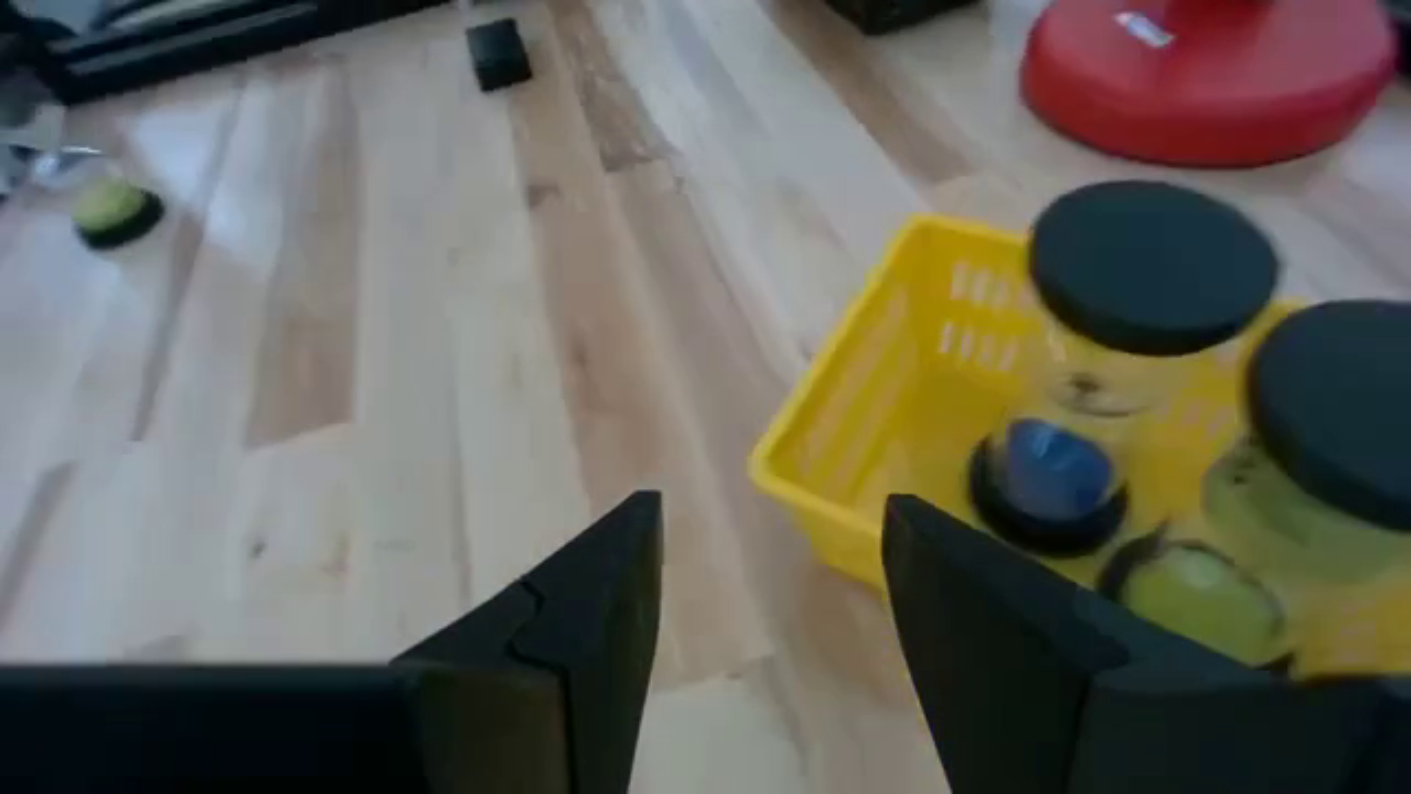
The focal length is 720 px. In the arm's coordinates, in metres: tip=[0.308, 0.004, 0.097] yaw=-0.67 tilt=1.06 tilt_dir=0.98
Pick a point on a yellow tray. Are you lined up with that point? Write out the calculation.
Yellow tray: at (885, 475)
Spot straight below the gripper: (808, 733)
Gap right in the picture ≈ 0.032 m
Gap up in the picture ≈ 0.079 m
Picture right, in the arm's axes = (cos(yaw), sin(yaw)) = (cos(-0.67), sin(-0.67)) = (0.784, -0.621)
Picture up, in the arm's axes = (-sin(yaw), cos(yaw)) = (0.621, 0.784)
Move = gap right × picture right + gap up × picture up = 0.032 × (0.784, -0.621) + 0.079 × (0.621, 0.784) = (0.074, 0.042) m
Goal = tip + move = (0.308, 0.004) + (0.074, 0.042) = (0.382, 0.046) m
Length of the move = √(0.074² + 0.042²) = 0.085 m
Lined up (within 0.02 m)? 0.085 ≥ 0.02, so no
